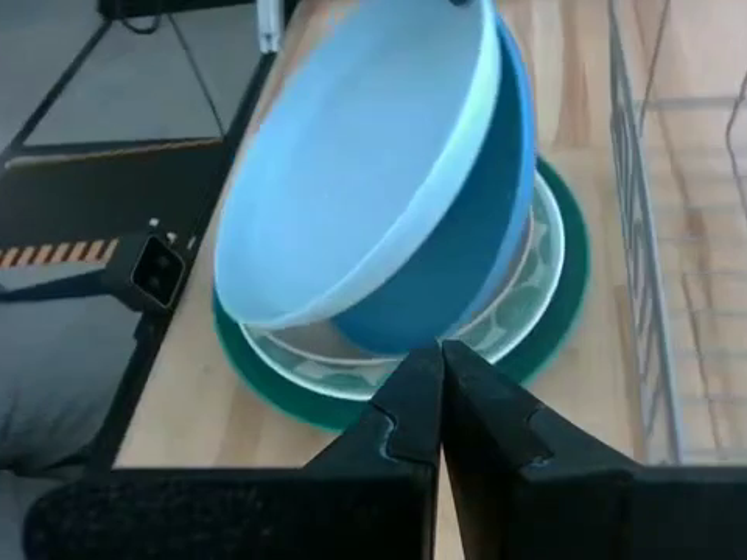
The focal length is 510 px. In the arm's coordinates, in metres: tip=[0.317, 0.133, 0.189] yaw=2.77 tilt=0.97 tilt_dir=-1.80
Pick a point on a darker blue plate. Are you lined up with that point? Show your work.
Darker blue plate: pixel (456, 266)
Going straight down, the gripper lands at: (501, 518)
Error right in the picture ≈ -0.006 m
Error up in the picture ≈ 0.075 m
Picture right, in the arm's axes = (cos(yaw), sin(yaw)) = (cos(2.77), sin(2.77)) = (-0.932, 0.363)
Picture up, in the arm's axes = (-sin(yaw), cos(yaw)) = (-0.363, -0.932)
Move = error right × picture right + error up × picture up = -0.006 × (-0.932, 0.363) + 0.075 × (-0.363, -0.932) = (-0.022, -0.072) m
Target = tip + move = (0.317, 0.133) + (-0.022, -0.072) = (0.295, 0.061) m
Distance to move = √((-0.022)² + (-0.072)²) = 0.075 m
Lined up (within 0.02 m)? 0.075 ≥ 0.02, so no
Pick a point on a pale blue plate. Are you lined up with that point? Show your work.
Pale blue plate: pixel (355, 156)
Going straight down, the gripper lands at: (501, 518)
Error right in the picture ≈ -0.055 m
Error up in the picture ≈ 0.152 m
Picture right, in the arm's axes = (cos(yaw), sin(yaw)) = (cos(2.77), sin(2.77)) = (-0.932, 0.363)
Picture up, in the arm's axes = (-sin(yaw), cos(yaw)) = (-0.363, -0.932)
Move = error right × picture right + error up × picture up = -0.055 × (-0.932, 0.363) + 0.152 × (-0.363, -0.932) = (-0.004, -0.162) m
Target = tip + move = (0.317, 0.133) + (-0.004, -0.162) = (0.313, -0.029) m
Distance to move = √((-0.004)² + (-0.162)²) = 0.162 m
Lined up (within 0.02 m)? 0.162 ≥ 0.02, so no
